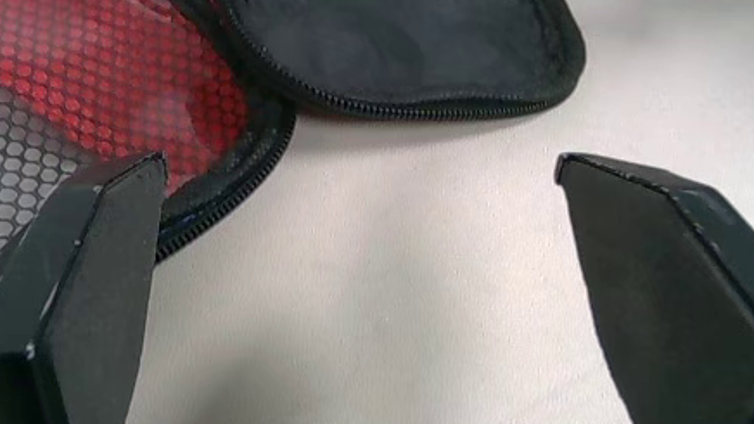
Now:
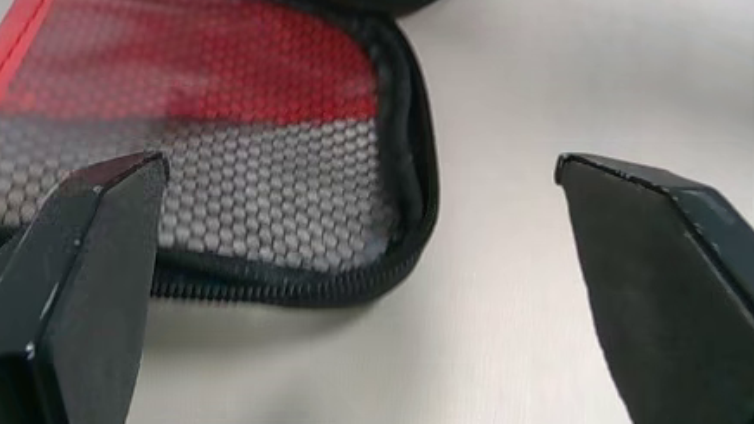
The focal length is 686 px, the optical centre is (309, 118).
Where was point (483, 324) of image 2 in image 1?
hidden
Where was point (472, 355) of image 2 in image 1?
hidden
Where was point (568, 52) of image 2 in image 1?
out of view
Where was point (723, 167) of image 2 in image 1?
out of view
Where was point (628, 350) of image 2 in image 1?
on the gripper
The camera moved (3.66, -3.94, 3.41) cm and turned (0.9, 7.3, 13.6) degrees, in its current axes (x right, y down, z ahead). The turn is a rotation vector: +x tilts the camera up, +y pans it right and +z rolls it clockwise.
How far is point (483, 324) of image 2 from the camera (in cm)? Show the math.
Match in image 1: hidden, so can't triangulate
Depth ≈ 15.5 cm
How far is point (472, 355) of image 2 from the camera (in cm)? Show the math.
Match in image 1: hidden, so can't triangulate
Depth ≈ 15.0 cm
